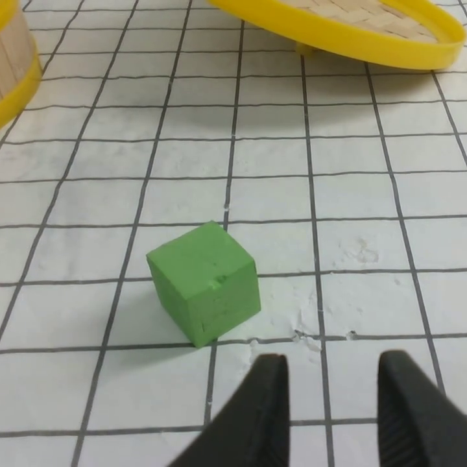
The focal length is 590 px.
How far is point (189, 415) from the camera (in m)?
0.221
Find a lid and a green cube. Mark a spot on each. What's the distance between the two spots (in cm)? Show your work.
Lid: at (348, 26), depth ≈ 30.9 cm
Green cube: at (205, 281), depth ≈ 22.4 cm
Offset across the image ≈ 14.2 cm
Depth offset = 30.9 − 22.4 = 8.5 cm
Straight-line distance = √(offset across the image² + depth offset²) = √(14.2² + 8.5²) = 16.5 cm
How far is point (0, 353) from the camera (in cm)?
24.2
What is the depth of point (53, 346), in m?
0.244
